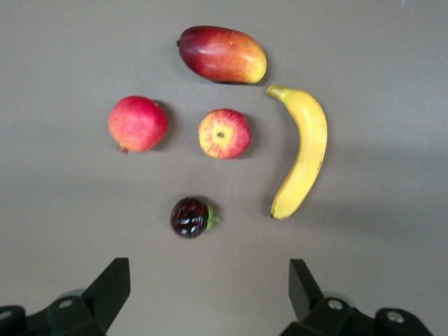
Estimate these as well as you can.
To avoid crossing, the arm entering from the image's right edge should take which object, the banana seen at (x=302, y=150) or the apple seen at (x=224, y=134)?
the banana
Would a rule saying the gripper must be to the left of the banana seen at (x=302, y=150), in the camera's view, be satisfied?
yes
